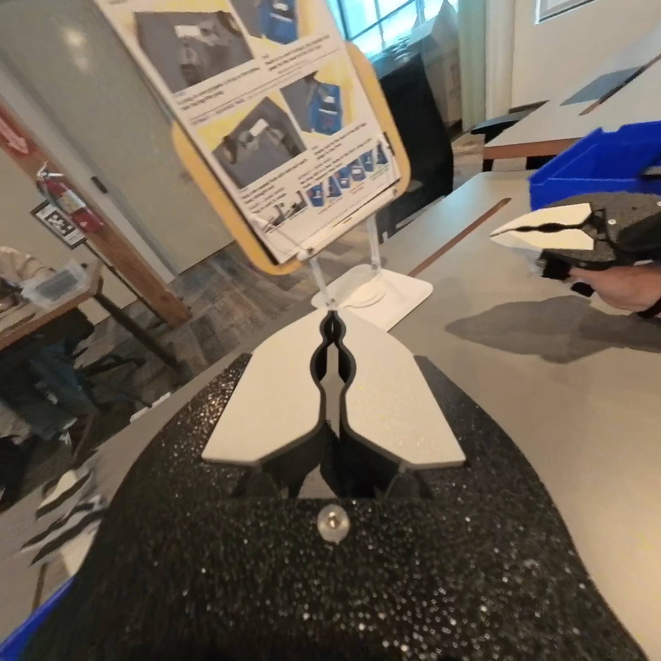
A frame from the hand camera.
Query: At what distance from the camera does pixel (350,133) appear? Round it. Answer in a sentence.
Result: In this image, the depth of pixel (350,133) is roughly 44 cm.
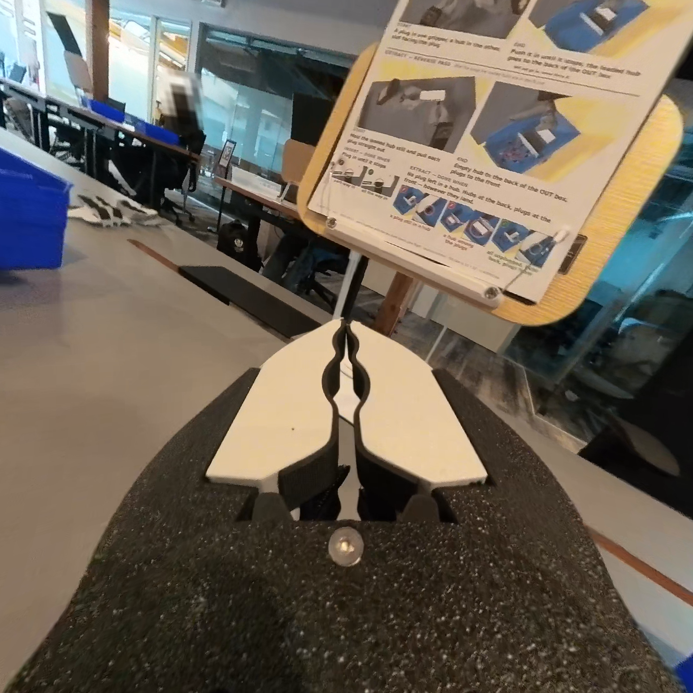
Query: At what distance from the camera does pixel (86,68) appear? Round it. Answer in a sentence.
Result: In this image, the depth of pixel (86,68) is roughly 240 cm.
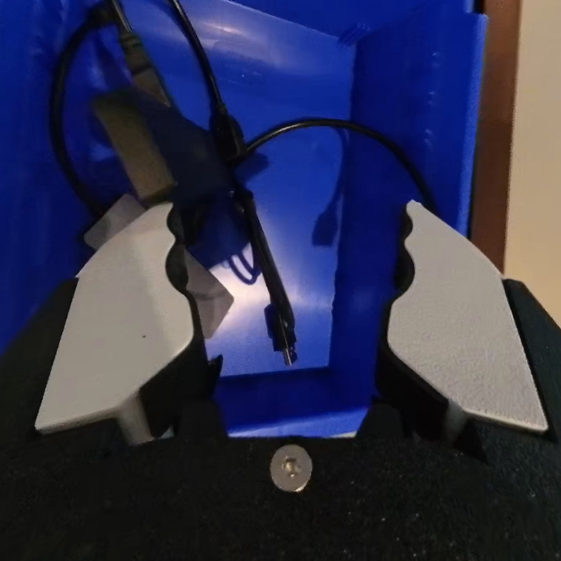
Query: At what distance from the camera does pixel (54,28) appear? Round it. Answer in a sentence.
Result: In this image, the depth of pixel (54,28) is roughly 14 cm.
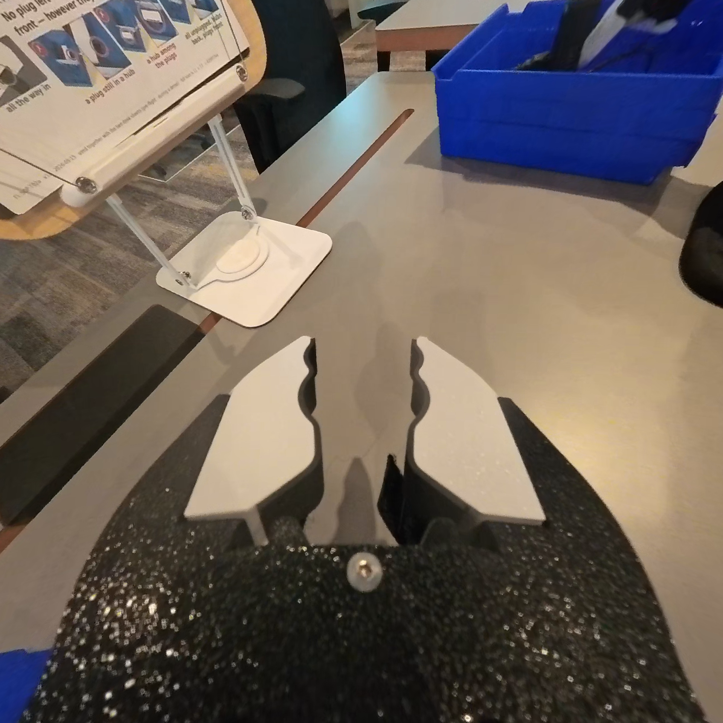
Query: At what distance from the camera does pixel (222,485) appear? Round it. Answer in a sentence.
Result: In this image, the depth of pixel (222,485) is roughly 7 cm.
